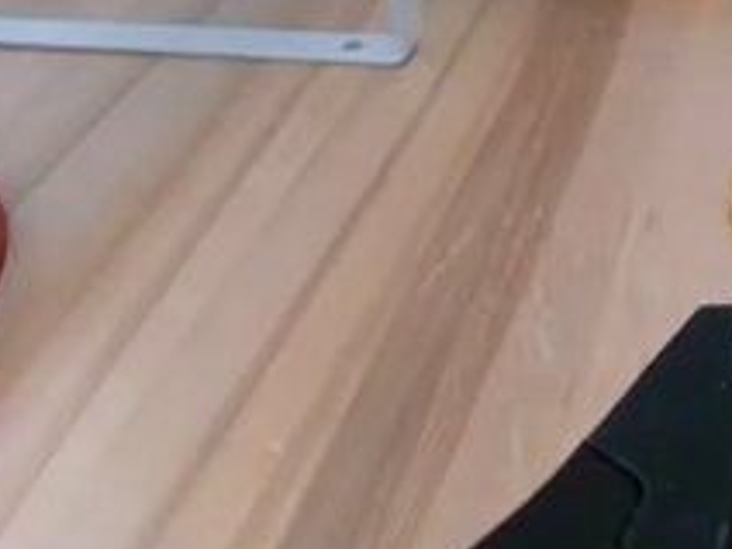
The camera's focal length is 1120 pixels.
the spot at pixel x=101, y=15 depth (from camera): 408mm
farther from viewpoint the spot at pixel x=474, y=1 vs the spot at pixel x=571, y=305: The spot at pixel x=474, y=1
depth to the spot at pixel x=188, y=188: 318mm
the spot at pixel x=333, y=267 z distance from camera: 279mm
